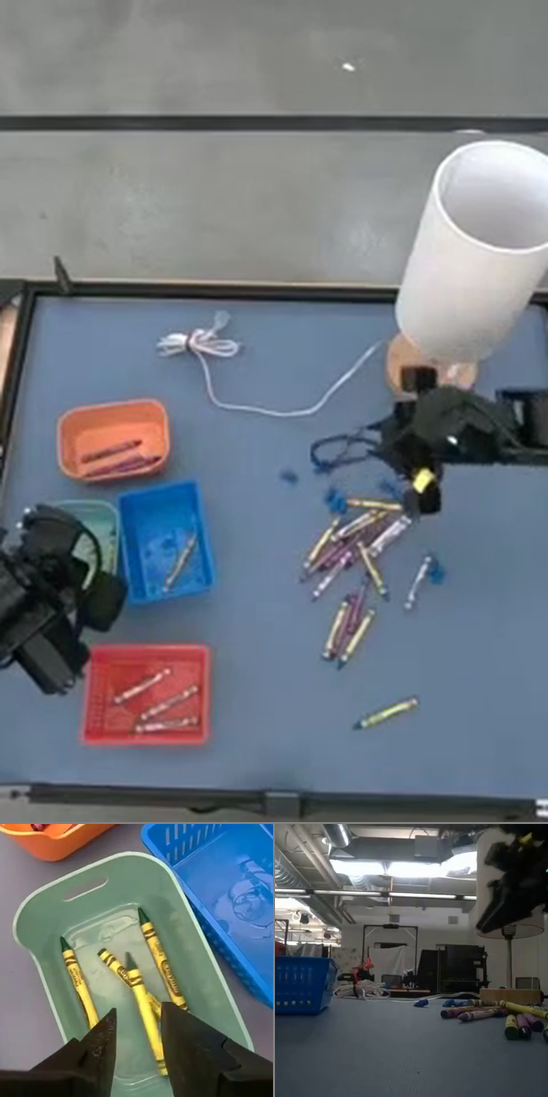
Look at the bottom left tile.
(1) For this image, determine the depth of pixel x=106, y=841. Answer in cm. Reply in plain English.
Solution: From the lens, pixel x=106, y=841 is about 23.3 cm away.
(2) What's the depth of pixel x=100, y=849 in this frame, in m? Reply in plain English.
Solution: The camera is separated from pixel x=100, y=849 by 0.232 m.
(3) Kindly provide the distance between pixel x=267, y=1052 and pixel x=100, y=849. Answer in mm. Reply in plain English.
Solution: Between pixel x=267, y=1052 and pixel x=100, y=849, the distance is 206 mm.
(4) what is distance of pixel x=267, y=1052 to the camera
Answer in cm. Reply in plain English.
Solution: The depth of pixel x=267, y=1052 is 21.0 cm.
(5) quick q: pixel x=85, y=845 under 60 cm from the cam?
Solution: yep
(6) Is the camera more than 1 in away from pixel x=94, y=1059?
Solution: yep
